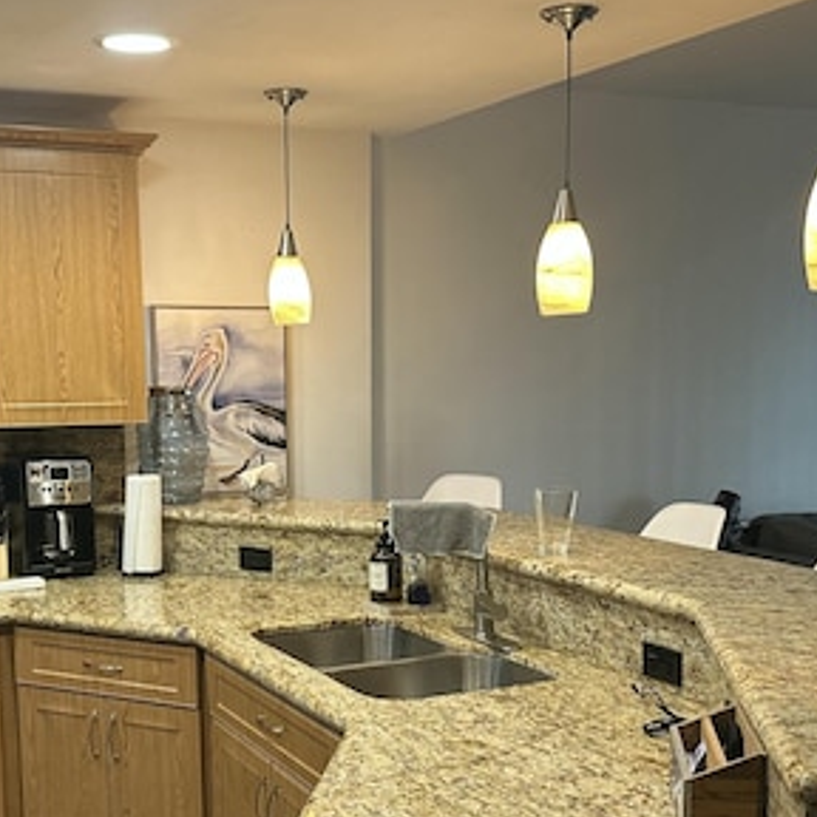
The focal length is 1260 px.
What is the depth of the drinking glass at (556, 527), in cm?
294.1
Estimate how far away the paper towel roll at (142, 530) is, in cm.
371.3
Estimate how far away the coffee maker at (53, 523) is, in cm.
374.4
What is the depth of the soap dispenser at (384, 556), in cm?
329.6
